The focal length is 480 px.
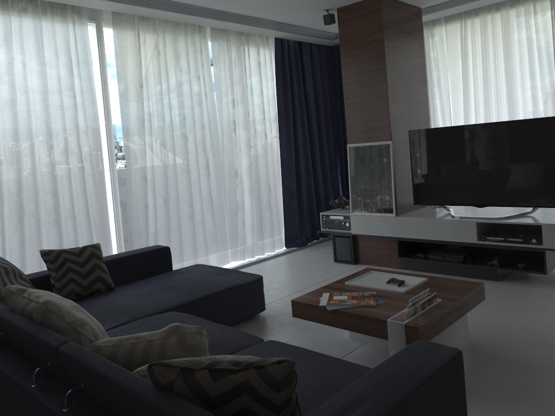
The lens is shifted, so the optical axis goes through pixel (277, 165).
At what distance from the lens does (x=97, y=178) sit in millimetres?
4181

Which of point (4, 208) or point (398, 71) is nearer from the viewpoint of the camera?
point (4, 208)

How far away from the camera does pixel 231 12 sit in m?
4.55

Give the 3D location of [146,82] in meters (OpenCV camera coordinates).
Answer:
(-1.23, -0.78, 4.50)

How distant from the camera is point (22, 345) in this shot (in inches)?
76.6

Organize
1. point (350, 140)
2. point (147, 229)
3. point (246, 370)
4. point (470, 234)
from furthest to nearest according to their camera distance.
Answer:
point (350, 140)
point (147, 229)
point (470, 234)
point (246, 370)

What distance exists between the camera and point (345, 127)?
647 centimetres

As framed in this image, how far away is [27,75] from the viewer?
3.80 metres

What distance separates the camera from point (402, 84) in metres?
4.62

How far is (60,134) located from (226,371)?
3.31m

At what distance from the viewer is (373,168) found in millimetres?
4569

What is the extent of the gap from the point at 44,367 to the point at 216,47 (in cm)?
395

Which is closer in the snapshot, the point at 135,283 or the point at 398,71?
the point at 135,283

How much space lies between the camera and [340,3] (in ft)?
15.0

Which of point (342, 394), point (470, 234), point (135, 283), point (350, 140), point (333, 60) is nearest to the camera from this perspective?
point (342, 394)

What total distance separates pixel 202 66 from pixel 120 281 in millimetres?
2370

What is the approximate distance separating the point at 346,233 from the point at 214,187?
1.46m

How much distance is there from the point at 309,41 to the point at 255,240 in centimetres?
260

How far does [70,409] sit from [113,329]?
3.74 feet

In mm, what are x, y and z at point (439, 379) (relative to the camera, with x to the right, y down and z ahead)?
(502, 664, 1480)

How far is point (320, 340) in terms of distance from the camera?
3.00 meters

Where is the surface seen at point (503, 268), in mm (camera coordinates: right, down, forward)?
(1786, 818, 3778)

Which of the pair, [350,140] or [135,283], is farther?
[350,140]
